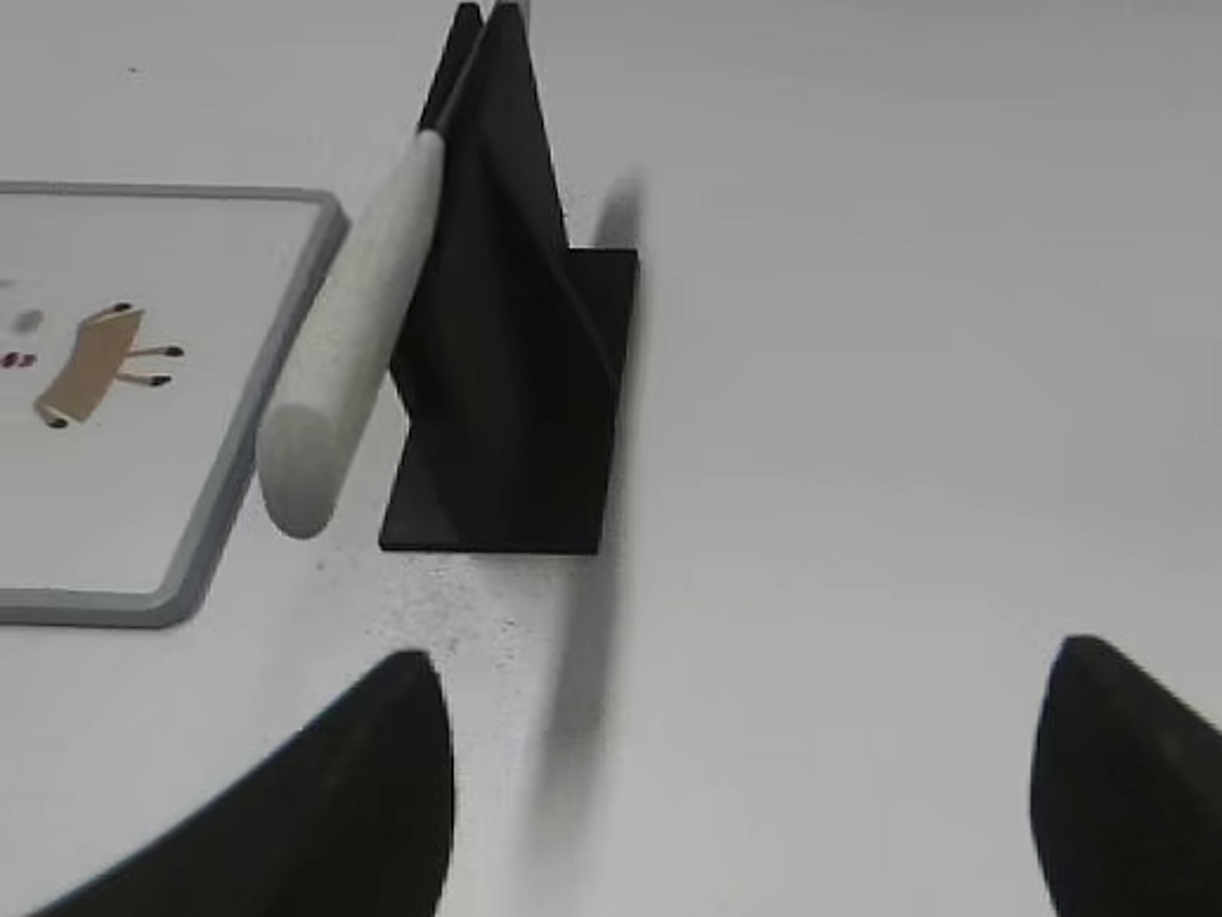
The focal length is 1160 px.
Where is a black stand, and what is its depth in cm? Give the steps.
Pixel: (516, 327)
Opposite edges: (486, 552), (541, 111)
Apparent size = √((541 − 486)² + (552 − 111)²) = 444 px
Physical size ≈ 16.9 cm
Distance from the camera = focal length × physical size / apparent size = 1160 × 16.9 / 444 = 44.2 cm
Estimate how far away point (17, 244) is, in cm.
50.0
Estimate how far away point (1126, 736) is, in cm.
9.8
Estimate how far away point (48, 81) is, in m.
0.575
